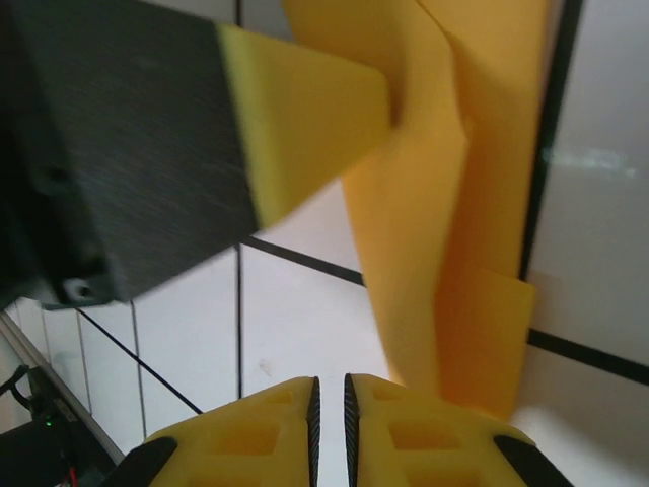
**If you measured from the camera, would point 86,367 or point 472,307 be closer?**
Point 472,307

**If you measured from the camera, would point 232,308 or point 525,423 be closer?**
Point 525,423

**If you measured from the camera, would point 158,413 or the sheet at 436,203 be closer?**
The sheet at 436,203

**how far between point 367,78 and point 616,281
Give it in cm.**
6.4 centimetres

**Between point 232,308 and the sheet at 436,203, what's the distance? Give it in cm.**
10.3 centimetres

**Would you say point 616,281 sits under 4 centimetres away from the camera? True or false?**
False

